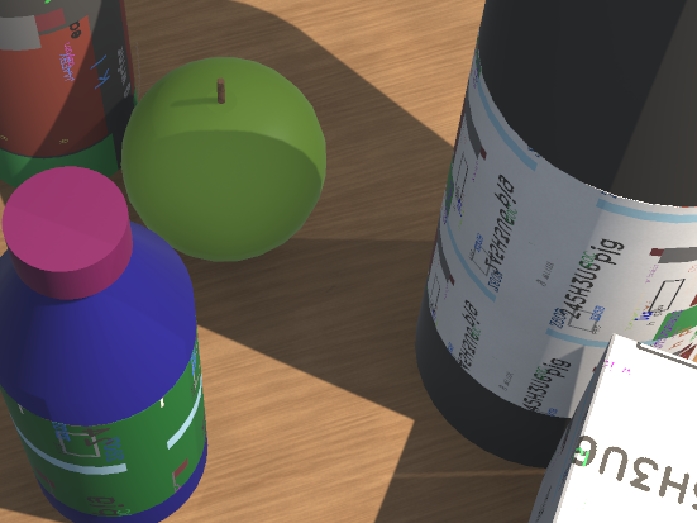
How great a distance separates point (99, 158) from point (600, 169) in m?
0.22

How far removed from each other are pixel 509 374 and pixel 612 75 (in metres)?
0.14

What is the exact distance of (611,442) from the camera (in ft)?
1.07

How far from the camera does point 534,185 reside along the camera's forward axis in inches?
12.25

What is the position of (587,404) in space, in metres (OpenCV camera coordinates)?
(0.063, 0.038, 0.344)

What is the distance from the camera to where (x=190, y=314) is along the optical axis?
13.37 inches

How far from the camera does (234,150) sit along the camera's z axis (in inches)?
16.25

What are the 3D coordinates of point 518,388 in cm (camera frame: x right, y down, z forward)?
(5.0, 3.8, 38.7)

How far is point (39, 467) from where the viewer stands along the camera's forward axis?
14.99 inches

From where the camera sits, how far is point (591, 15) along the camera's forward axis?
26.0 centimetres

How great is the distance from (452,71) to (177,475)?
0.683 feet

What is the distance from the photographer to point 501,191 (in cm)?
32.5

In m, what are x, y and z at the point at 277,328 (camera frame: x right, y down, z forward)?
(-0.025, 0.023, 0.450)

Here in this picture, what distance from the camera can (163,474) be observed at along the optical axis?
38.3cm

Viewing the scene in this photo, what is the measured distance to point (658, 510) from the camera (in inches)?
12.54

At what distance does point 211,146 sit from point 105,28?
0.05m
